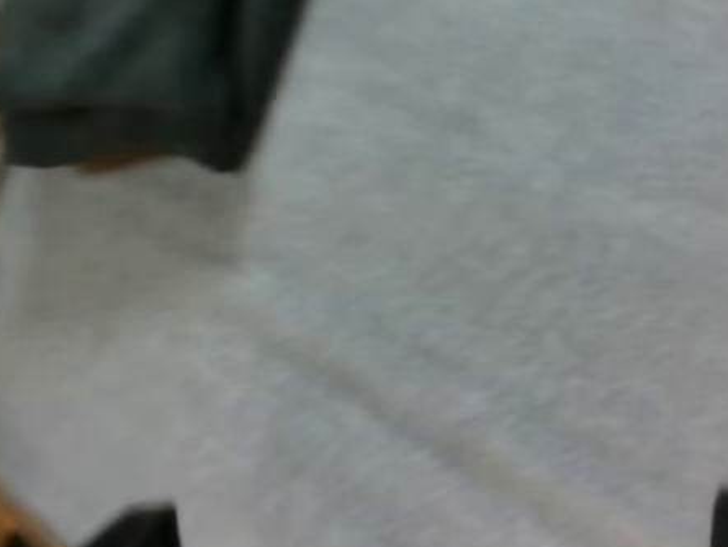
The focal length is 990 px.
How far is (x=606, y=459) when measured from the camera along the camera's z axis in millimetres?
376

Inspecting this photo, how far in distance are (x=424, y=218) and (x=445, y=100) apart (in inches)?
2.12

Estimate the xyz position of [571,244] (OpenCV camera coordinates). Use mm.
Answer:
(84, -12, 400)

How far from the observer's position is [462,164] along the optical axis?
1.437 feet

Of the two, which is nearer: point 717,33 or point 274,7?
point 717,33

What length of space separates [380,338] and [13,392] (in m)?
0.268

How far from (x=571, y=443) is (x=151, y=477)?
240 millimetres

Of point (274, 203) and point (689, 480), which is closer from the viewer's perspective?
point (689, 480)

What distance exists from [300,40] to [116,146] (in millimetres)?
113

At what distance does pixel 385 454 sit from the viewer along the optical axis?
43.8 centimetres

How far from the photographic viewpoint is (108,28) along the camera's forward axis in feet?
1.697

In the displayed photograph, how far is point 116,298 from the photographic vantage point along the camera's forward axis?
1.841ft

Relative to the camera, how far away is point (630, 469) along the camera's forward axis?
370 millimetres

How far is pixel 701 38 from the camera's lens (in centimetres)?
38.1

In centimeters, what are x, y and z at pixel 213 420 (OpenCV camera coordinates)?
(-7.6, 7.4, 50.3)

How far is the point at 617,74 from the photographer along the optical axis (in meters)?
0.400
